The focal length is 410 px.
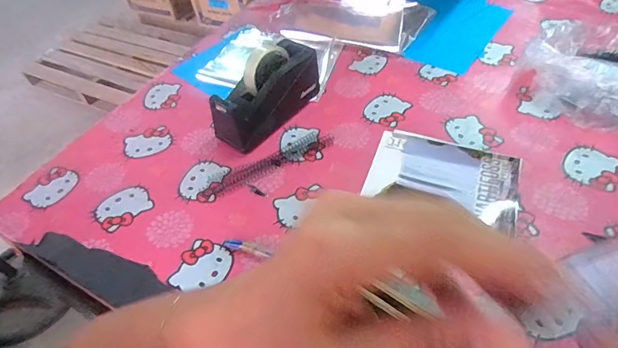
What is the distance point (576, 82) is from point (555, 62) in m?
0.05

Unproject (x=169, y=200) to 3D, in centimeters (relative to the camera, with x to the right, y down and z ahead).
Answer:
(-21.2, 4.0, 62.6)

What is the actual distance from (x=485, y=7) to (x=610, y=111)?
0.42 m

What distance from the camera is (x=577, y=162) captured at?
61.2cm

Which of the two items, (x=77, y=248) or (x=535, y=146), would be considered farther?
(x=535, y=146)

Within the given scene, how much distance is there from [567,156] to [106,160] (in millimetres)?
742

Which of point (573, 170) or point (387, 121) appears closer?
point (573, 170)

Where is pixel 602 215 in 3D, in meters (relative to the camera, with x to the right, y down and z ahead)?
(0.392, 0.055, 0.552)

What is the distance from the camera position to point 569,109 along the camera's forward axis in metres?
0.68

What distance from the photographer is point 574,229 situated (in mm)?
541

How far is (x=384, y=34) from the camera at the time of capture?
98.8 cm

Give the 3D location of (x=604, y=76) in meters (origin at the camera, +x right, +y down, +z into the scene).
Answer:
(0.451, -0.150, 0.625)

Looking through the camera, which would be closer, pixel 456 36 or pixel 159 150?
pixel 159 150

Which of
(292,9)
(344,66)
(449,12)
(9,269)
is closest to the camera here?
(344,66)

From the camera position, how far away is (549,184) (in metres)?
0.59

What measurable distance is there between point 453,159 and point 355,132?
6.74 inches

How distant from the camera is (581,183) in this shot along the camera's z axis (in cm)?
58.8

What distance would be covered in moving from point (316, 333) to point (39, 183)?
707 millimetres

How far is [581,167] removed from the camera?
60.6 cm

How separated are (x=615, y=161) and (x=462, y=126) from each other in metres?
0.22

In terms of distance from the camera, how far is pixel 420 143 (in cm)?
62.4

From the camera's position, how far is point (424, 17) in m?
0.94

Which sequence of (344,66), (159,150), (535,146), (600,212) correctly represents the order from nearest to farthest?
(600,212), (535,146), (159,150), (344,66)
